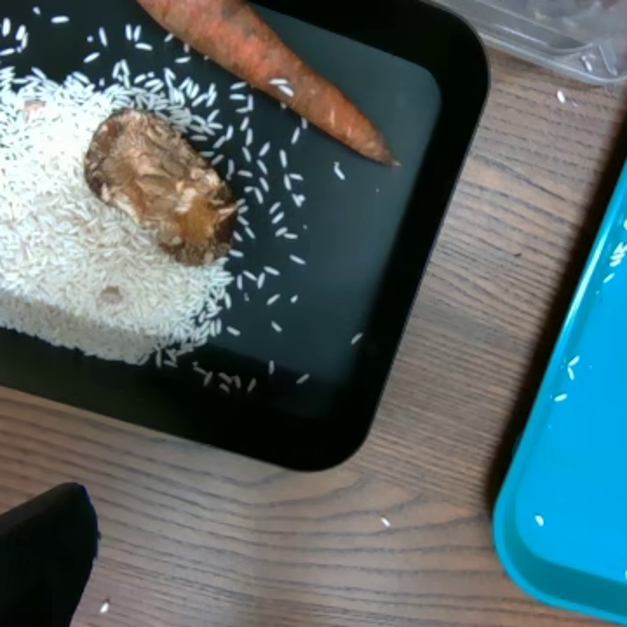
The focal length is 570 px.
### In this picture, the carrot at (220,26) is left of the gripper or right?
Pretty sure it's left.

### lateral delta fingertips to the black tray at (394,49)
That's 1.2 cm right.

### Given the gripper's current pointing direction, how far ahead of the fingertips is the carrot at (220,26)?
17.2 cm forward.

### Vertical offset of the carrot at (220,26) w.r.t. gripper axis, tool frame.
Offset is 7.7 cm up.

